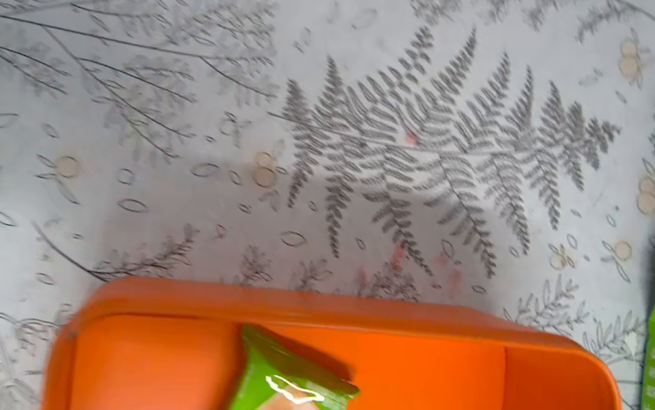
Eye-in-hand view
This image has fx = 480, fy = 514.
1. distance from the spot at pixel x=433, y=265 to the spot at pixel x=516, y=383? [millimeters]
Around 59 mm, point to point.
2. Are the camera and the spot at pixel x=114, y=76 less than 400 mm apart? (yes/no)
yes
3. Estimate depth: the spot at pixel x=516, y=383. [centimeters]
Roughly 23.1 cm.
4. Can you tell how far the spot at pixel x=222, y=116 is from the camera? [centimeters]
19.7 cm, roughly.
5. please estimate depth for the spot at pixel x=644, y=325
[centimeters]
I'd say 26.7 cm.
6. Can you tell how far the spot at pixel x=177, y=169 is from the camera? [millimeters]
Depth: 190 mm.
